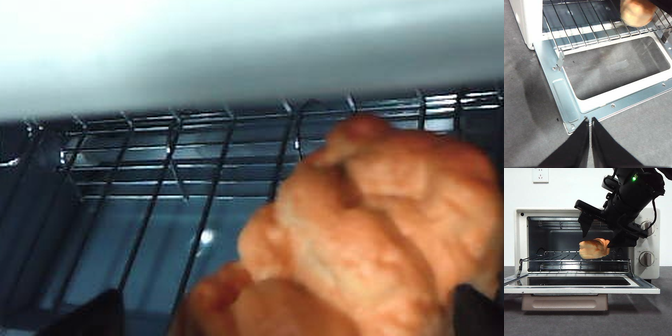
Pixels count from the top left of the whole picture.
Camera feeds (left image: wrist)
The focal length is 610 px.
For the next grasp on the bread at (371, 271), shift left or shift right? right
